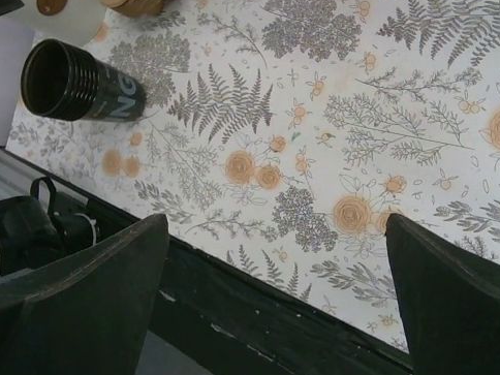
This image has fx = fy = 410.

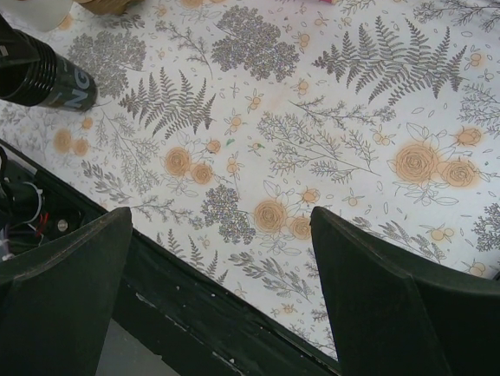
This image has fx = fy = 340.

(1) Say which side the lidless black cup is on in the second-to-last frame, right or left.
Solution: left
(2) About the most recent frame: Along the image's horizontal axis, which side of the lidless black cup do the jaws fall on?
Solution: right
